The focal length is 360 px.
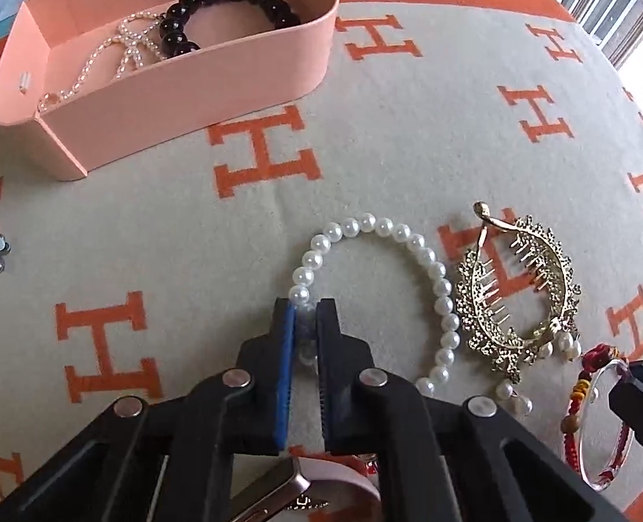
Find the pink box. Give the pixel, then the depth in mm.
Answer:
(177, 103), 131 mm

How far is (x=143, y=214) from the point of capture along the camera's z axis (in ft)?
0.46

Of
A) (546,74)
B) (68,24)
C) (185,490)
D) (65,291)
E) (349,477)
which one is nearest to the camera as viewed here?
(185,490)

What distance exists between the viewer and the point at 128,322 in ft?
0.42

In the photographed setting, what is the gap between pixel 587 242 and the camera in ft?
0.52

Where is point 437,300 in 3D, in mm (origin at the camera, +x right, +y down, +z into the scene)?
(48, 17, 140)

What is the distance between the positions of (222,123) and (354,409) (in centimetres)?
13.9

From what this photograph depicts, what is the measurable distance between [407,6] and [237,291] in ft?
0.73

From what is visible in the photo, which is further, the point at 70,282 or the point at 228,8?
the point at 228,8

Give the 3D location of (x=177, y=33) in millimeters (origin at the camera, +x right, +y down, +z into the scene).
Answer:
(-81, -125, 155)

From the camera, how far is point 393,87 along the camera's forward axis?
17.1 centimetres

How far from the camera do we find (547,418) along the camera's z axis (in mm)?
130

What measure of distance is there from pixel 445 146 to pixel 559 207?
0.07 metres

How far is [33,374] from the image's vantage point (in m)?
0.11

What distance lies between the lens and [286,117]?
15.9 cm

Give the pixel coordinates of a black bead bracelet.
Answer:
(229, 11)

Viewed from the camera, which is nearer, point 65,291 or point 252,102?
point 65,291

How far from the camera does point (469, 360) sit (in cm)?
13.6

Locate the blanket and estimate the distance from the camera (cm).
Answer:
[177,242], 13.8 cm

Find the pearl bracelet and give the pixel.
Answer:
[436,276]

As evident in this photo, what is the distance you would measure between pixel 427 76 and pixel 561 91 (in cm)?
11.5

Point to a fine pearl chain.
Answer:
[131,46]
